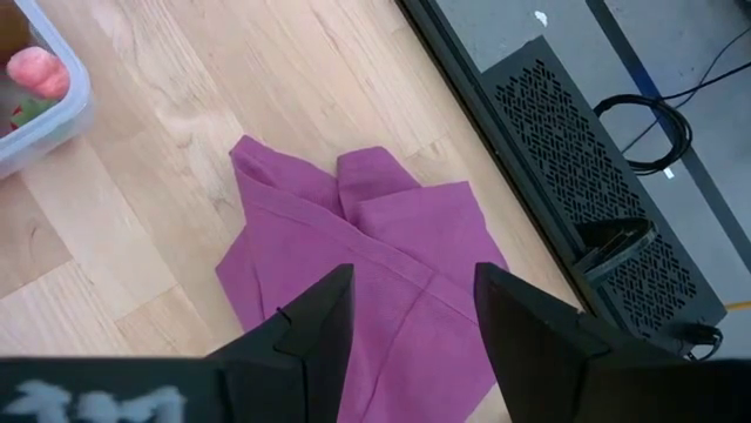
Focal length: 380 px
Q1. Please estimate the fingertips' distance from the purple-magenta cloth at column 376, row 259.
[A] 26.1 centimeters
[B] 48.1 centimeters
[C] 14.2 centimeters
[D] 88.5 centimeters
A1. [C] 14.2 centimeters

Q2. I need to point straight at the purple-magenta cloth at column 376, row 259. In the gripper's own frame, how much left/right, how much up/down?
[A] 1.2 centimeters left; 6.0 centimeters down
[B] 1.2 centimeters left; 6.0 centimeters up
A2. [A] 1.2 centimeters left; 6.0 centimeters down

